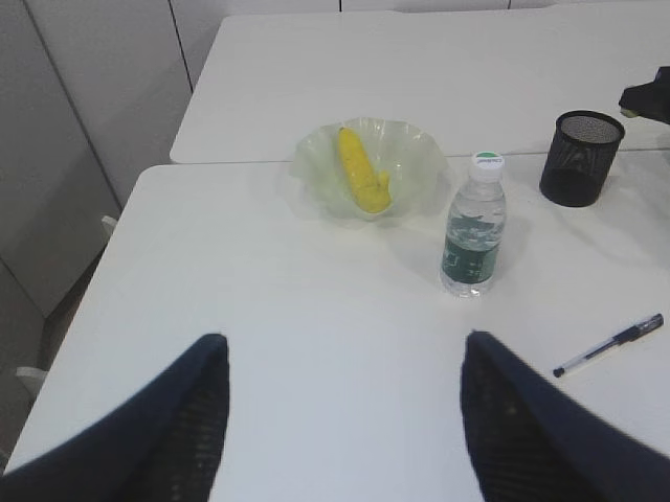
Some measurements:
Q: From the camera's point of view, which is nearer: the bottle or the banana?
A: the bottle
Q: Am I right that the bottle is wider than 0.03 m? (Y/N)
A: Y
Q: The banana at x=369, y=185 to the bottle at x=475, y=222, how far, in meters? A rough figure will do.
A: 0.19 m
